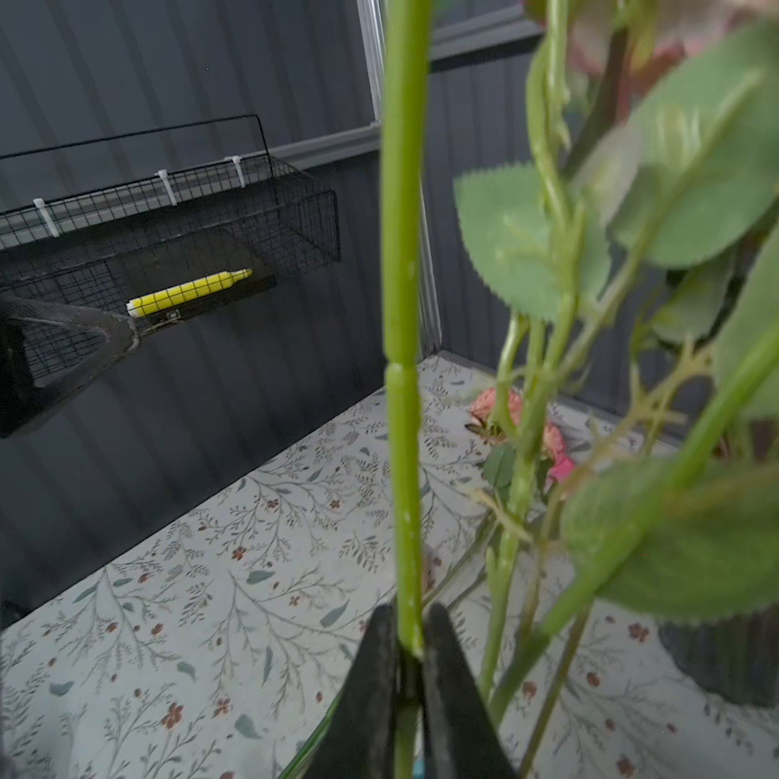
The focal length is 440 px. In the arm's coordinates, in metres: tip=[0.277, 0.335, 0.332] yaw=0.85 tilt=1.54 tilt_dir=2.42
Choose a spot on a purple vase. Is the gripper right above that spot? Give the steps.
Purple vase: pixel (747, 658)
Spot straight below the gripper: (417, 631)
Offset right in the image ≈ 0.194 m
Offset up in the image ≈ 0.120 m, ignoring height (the point only appears below the landing spot because of the viewpoint)
Image right, in the arm's axes = (cos(yaw), sin(yaw)) = (cos(0.85), sin(0.85)) = (0.660, 0.751)
Image up, in the arm's axes = (-sin(yaw), cos(yaw)) = (-0.751, 0.660)
Move = offset right * image right + offset up * image up = 0.194 * (0.660, 0.751) + 0.120 * (-0.751, 0.660) = (0.038, 0.225) m
New position = tip + move = (0.277, 0.335) + (0.038, 0.225) = (0.315, 0.560) m
Distance to move = sqrt(0.038^2 + 0.225^2) = 0.228 m
Lined up (within 0.02 m)? 0.228 >= 0.02, so no
